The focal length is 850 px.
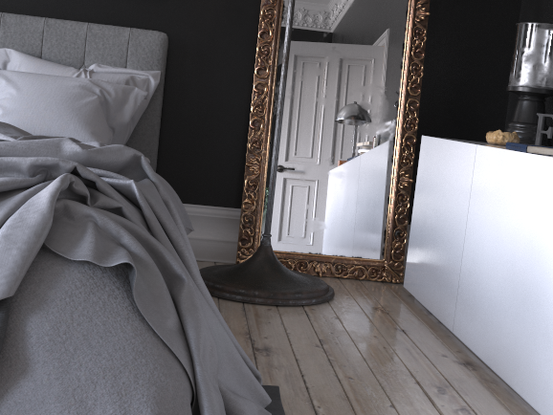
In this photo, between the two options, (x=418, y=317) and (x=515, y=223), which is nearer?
(x=515, y=223)

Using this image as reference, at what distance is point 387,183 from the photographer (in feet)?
16.3

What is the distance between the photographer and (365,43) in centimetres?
491

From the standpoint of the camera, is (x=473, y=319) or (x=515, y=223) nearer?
(x=515, y=223)

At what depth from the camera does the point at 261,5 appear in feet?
15.9

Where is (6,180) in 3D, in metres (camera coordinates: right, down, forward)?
(-0.75, -0.08, 2.37)

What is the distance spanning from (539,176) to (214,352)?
1.34 meters

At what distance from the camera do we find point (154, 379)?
7.14ft

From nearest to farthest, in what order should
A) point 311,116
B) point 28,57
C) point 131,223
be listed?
point 131,223 < point 28,57 < point 311,116

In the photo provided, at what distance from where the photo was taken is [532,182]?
301 centimetres

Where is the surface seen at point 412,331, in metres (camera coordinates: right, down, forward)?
(0.63, 0.57, 3.88)

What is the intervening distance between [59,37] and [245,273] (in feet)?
5.48

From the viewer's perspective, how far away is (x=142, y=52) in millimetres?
4739

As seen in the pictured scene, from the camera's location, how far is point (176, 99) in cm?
495

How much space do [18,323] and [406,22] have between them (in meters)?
3.40

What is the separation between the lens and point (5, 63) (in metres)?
4.61

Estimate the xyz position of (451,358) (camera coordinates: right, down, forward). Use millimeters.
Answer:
(724, 624, 3497)

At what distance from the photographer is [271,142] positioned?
4881mm

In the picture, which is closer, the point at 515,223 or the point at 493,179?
the point at 515,223

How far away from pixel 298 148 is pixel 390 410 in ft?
7.69

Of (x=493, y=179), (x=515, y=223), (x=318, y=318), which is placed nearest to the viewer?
(x=515, y=223)

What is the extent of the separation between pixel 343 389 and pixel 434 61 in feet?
8.78

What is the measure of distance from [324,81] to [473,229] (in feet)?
5.37
